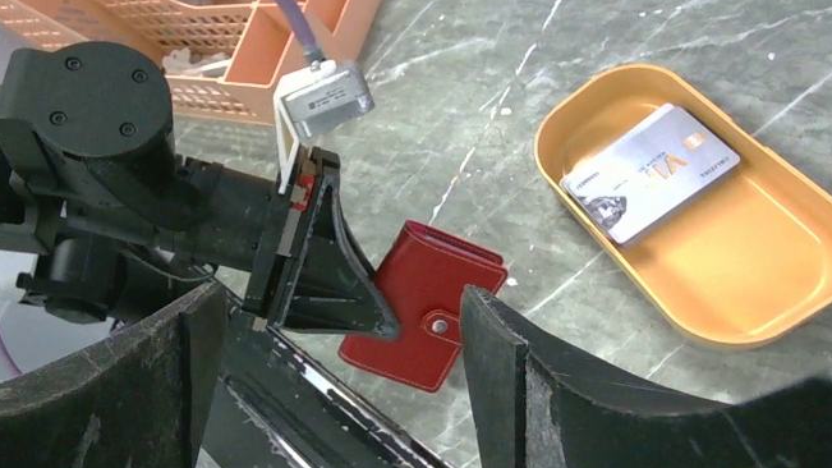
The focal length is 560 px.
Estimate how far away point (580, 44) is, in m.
0.437
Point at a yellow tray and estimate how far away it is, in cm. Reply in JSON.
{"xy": [750, 260], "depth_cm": 32.9}
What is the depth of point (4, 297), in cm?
43.7
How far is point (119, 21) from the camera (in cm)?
66.0
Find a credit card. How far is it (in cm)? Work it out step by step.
Position in the image: (667, 159)
Opposite edges: (589, 214), (708, 130)
Apparent size = sqrt((708 - 589)^2 + (214 - 130)^2) = 146 px
Actual size ≈ 8.7 cm
Distance = focal length * actual size / apparent size = 560 * 8.7 / 146 = 33.4 cm
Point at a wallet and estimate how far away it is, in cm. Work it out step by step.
Position in the image: (435, 261)
Opposite edges: (389, 378), (459, 238)
Apparent size = sqrt((459 - 389)^2 + (378 - 238)^2) = 157 px
Actual size ≈ 10.5 cm
Distance = focal length * actual size / apparent size = 560 * 10.5 / 157 = 37.5 cm
